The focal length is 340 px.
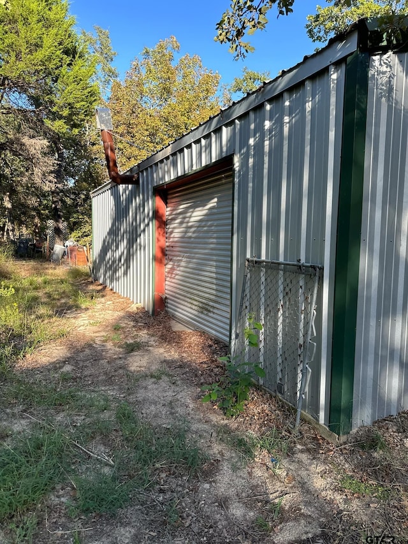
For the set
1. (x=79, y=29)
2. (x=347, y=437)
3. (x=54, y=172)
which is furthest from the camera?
(x=79, y=29)

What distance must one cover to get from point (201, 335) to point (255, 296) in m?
1.91

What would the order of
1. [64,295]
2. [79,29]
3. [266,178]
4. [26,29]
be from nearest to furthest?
[266,178] → [64,295] → [26,29] → [79,29]

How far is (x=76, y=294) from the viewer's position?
850cm

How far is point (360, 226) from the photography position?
2.49 m

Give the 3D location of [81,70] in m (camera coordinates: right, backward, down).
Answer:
(-5.70, -15.79, -9.36)

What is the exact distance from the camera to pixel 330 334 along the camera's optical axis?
2586 millimetres

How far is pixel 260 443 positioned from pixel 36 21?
17733mm

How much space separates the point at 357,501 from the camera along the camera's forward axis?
79.4 inches

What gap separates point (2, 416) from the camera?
2.98 metres

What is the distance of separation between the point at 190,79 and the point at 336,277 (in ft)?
70.2

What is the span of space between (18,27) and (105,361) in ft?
50.3

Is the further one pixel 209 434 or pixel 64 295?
pixel 64 295

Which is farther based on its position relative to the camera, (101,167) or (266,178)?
(101,167)

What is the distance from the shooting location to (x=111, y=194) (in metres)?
9.38

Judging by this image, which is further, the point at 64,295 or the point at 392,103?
the point at 64,295

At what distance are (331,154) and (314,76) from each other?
2.33ft

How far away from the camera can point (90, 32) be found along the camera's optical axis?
2841 centimetres

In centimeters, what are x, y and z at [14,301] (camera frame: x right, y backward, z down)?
(-369, -661, 57)

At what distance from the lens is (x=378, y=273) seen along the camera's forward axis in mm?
2627

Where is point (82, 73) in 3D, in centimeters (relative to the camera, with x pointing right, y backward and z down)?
(-564, -1577, -921)

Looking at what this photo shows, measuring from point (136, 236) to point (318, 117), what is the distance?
5.53 m

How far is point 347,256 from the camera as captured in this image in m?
2.46
